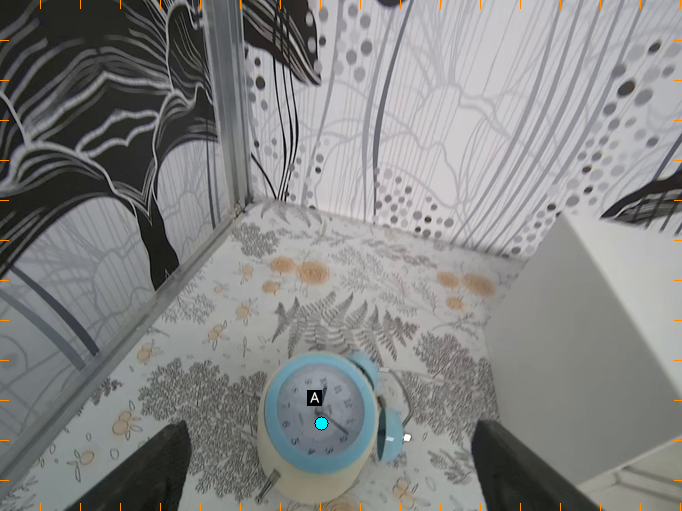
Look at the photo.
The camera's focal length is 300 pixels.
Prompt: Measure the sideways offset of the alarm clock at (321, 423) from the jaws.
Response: left by 0.3 cm

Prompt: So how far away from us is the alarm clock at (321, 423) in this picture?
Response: ~19.9 cm

